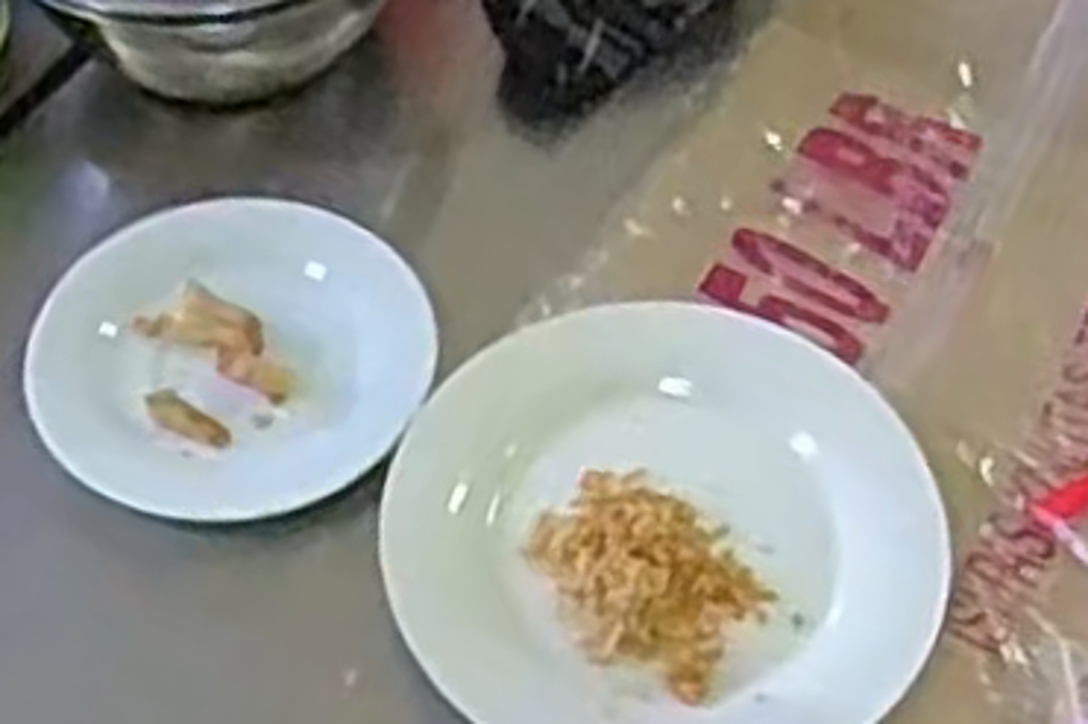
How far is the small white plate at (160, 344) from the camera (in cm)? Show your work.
Edges: (20, 367), (438, 365)
Physical size ≈ 16.1 cm
Apparent size = √((438 − 20)² + (367 − 365)²) = 418 px
Focal length ≈ 1780 px
Depth = focal length × physical size / apparent size = 1780 × 16.1 / 418 = 68.6 cm
